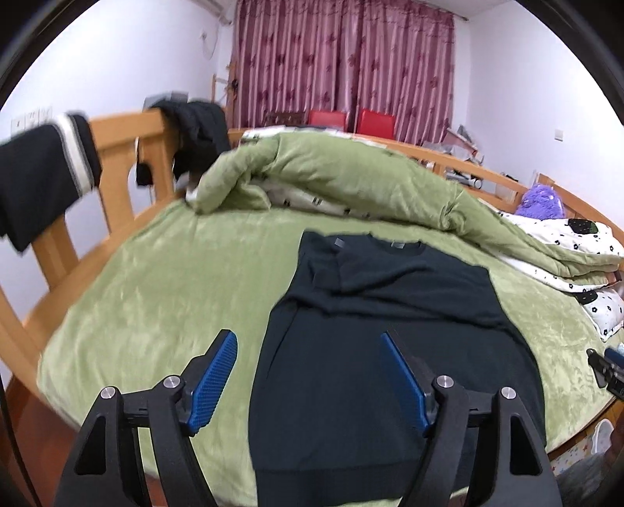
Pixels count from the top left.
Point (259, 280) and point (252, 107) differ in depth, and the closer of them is point (259, 280).
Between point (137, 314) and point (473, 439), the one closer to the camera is point (473, 439).
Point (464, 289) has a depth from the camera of 45.9 cm.
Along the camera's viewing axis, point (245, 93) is 189.9 cm out.
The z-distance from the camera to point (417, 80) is 168.5 cm.
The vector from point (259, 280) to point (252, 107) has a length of 230.5 cm.
